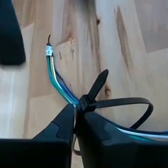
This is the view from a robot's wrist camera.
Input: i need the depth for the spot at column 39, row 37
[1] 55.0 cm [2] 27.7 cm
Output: [2] 27.7 cm
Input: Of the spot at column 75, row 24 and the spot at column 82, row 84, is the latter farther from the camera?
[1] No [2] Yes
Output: [1] No
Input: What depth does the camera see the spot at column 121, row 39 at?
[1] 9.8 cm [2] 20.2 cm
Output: [2] 20.2 cm
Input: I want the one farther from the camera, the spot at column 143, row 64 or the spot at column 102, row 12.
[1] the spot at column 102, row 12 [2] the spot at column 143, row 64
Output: [1] the spot at column 102, row 12
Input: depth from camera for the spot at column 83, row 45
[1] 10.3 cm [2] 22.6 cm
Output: [2] 22.6 cm
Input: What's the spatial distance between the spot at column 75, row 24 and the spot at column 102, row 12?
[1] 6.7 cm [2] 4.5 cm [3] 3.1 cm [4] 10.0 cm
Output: [2] 4.5 cm
